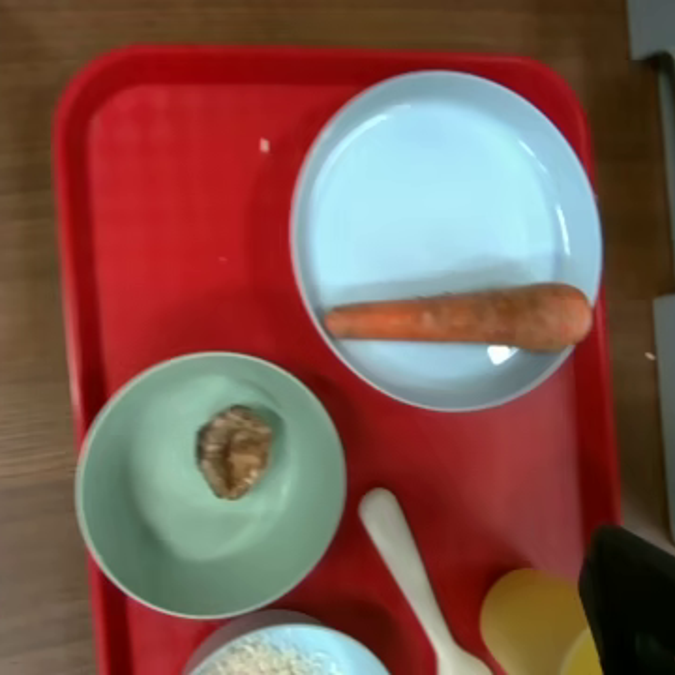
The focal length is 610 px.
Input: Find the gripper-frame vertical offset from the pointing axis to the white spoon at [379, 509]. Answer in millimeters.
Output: It's 153 millimeters down.
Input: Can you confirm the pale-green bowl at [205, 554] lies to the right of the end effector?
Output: nope
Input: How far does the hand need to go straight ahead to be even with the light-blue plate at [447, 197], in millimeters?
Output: 276 millimeters forward.
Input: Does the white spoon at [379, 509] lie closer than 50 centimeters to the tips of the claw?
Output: yep
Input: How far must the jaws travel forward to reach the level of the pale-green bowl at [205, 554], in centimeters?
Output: 15.2 centimeters ahead.
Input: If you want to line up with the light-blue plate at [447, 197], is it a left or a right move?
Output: Easy: right.
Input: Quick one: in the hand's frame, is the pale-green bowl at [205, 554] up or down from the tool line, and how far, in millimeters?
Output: It's 155 millimeters down in the gripper's frame.
